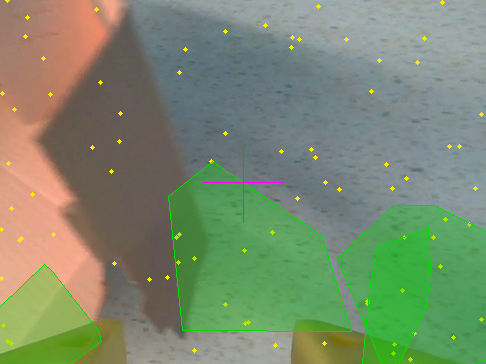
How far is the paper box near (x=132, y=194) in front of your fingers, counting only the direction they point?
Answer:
2.1 centimetres
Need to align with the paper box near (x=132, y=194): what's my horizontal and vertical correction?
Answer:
1.8 centimetres to the left, then 2.6 centimetres up
